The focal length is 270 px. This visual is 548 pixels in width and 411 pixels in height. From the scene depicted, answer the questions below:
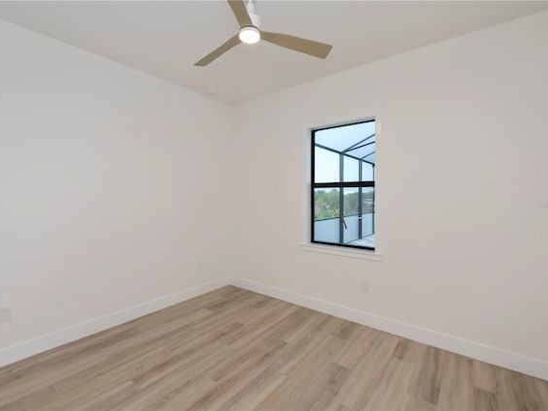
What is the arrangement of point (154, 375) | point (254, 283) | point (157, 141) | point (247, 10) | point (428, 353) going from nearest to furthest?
point (247, 10) < point (154, 375) < point (428, 353) < point (157, 141) < point (254, 283)

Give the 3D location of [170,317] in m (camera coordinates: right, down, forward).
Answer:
(-1.16, 1.26, 3.03)

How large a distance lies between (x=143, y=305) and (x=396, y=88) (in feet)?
11.6

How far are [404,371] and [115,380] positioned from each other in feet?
7.22

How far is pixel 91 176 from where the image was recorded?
8.69ft

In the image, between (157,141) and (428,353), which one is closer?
(428,353)

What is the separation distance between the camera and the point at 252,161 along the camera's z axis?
3930 millimetres

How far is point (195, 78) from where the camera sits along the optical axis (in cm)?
319

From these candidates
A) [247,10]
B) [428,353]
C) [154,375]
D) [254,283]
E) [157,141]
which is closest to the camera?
[247,10]

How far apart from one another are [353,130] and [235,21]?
174 centimetres

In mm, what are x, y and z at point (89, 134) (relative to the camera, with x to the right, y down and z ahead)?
(-1815, -696, 2624)

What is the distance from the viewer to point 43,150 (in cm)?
234

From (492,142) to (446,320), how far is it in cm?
158

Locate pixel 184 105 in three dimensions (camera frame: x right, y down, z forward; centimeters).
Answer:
(-115, -129, 349)

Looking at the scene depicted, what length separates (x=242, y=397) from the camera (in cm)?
186

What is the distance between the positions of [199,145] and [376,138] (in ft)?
7.37

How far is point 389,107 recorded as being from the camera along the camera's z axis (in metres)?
2.79

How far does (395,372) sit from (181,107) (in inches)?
140

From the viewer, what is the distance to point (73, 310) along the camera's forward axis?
2536 mm

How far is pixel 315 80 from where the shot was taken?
3297 millimetres

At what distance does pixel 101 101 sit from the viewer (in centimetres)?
271

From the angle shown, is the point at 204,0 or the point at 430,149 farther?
the point at 430,149

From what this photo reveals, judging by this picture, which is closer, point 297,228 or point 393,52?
point 393,52
